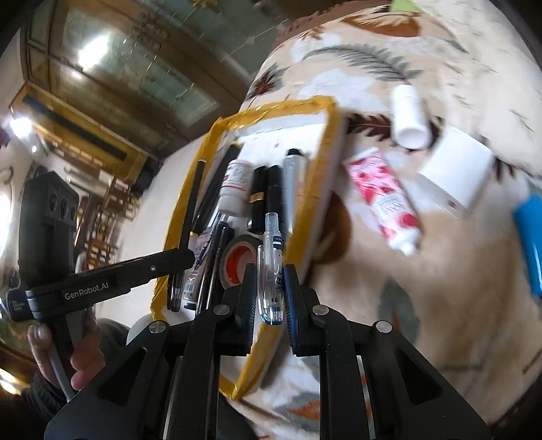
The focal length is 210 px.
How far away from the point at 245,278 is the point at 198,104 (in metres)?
1.621

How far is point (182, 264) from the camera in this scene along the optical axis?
0.540ft

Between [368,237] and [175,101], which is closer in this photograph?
[368,237]

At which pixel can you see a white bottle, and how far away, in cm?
(408,117), 12.2 cm

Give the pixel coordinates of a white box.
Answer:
(457, 169)

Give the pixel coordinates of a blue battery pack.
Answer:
(530, 237)

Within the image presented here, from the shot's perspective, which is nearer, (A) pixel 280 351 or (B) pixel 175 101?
(A) pixel 280 351

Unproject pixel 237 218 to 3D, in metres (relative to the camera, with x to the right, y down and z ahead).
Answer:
(-0.036, -0.004, 0.240)

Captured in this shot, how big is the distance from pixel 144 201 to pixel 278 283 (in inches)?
106.58

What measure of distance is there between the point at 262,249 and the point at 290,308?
55 mm

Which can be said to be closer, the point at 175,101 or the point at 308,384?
the point at 308,384

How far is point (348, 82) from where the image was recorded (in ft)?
0.675

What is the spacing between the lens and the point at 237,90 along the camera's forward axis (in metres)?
1.154

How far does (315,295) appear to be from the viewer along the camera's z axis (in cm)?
8.9

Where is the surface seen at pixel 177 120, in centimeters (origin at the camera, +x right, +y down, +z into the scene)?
(-80.0, -88.9, 155.5)

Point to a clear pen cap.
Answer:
(272, 257)

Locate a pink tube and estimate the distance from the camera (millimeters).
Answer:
(386,203), 130 millimeters

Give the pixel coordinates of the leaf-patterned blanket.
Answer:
(440, 305)

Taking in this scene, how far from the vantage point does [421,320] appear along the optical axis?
10.0 cm

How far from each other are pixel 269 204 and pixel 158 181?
234.3 cm

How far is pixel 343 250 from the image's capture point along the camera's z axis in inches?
6.09

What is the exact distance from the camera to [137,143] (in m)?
2.044

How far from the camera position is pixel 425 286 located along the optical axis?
107 mm
